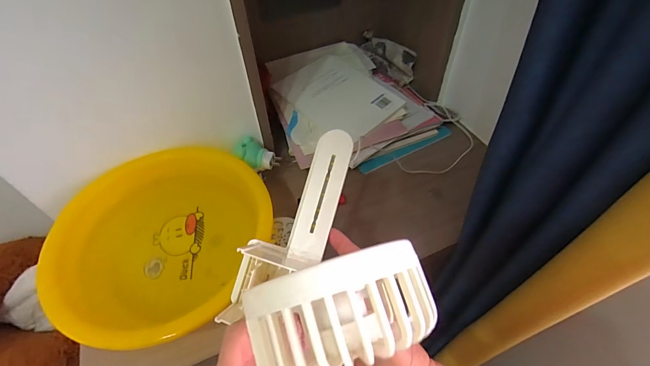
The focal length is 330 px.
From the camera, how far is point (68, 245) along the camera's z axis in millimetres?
434

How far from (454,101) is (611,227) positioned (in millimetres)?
453

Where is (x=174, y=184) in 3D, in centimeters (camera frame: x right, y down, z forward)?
(-23.8, 0.2, 52.7)

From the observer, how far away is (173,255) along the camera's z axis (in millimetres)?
489

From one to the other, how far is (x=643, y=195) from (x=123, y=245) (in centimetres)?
58.1

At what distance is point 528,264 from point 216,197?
455 mm

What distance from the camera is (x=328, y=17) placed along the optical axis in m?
0.75

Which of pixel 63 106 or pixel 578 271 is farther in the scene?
pixel 63 106

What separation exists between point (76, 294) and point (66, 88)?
1.028 ft

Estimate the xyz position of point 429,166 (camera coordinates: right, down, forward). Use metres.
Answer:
(0.191, -0.031, 0.612)

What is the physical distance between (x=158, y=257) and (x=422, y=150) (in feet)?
1.61

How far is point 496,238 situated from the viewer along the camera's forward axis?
444 mm

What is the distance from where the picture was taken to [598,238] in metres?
0.29

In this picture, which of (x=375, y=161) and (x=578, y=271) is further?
(x=375, y=161)

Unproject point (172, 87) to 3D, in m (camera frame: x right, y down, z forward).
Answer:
(-0.286, -0.179, 0.628)

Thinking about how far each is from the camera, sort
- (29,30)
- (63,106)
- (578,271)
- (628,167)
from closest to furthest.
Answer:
(628,167), (578,271), (29,30), (63,106)

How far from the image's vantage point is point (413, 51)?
69.8 centimetres

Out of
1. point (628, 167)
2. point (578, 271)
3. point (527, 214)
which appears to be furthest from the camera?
point (527, 214)

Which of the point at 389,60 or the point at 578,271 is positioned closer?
the point at 578,271

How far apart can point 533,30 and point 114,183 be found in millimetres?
548

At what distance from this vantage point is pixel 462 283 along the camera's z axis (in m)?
0.53

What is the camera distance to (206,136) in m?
0.68

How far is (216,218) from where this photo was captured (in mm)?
527
